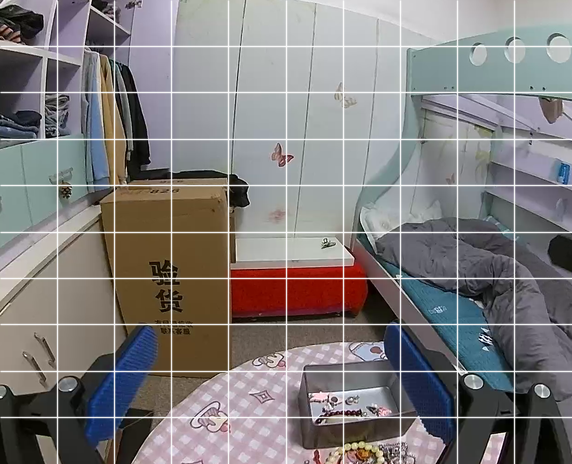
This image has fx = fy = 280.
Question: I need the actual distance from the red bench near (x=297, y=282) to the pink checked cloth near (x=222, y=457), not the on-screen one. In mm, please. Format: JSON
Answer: {"estimate_mm": 1189}

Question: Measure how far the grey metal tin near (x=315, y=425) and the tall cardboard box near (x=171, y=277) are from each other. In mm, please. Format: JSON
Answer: {"estimate_mm": 815}

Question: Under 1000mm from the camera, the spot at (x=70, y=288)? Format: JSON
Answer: {"estimate": true}

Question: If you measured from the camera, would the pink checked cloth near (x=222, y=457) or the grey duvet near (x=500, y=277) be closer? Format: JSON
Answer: {"estimate": "pink checked cloth"}

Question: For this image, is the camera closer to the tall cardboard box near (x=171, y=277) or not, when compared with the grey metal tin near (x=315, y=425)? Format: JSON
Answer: {"estimate": false}

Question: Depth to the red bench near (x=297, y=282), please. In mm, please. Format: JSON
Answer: {"estimate_mm": 1434}

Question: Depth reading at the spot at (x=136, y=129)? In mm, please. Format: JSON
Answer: {"estimate_mm": 1158}

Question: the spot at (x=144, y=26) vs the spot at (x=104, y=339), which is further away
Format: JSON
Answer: {"estimate": "spot at (x=144, y=26)"}

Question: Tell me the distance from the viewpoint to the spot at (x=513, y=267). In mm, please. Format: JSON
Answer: {"estimate_mm": 875}

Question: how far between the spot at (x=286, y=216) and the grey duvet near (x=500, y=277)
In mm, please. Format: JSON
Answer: {"estimate_mm": 1205}

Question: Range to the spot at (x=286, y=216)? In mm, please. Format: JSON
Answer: {"estimate_mm": 1691}

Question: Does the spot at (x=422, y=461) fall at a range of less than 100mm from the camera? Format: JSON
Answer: {"estimate": false}

